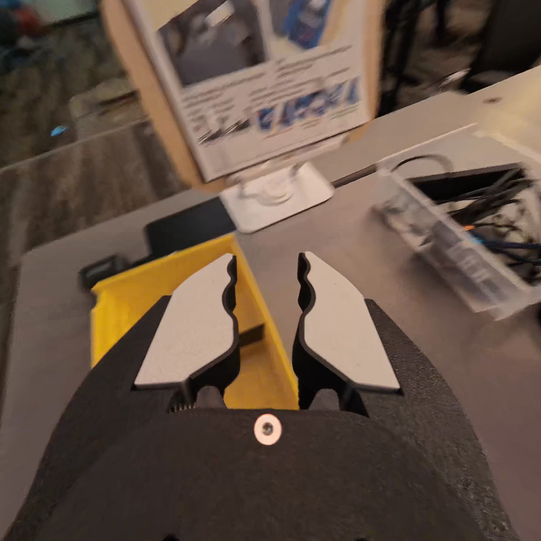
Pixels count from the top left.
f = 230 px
The real-world distance between the point at x=377, y=478 and the point at x=410, y=501 is approximately 6 mm.
In this image, the depth of the point at x=410, y=501 is roughly 40 mm.
The estimated distance from the point at x=447, y=323 to the point at x=255, y=332 is 295 mm.
Seen from the camera, the point at x=447, y=323 lies at a depth of 350 mm.
By my estimate, the point at x=377, y=478 is 43 mm from the camera.
By my estimate, the point at x=415, y=223 is 382 mm from the camera.
Comparing how far the point at x=19, y=254 and the point at x=255, y=332 are from the camera, the nearer is the point at x=255, y=332.
By my estimate, the point at x=308, y=203 is 494 mm from the camera.
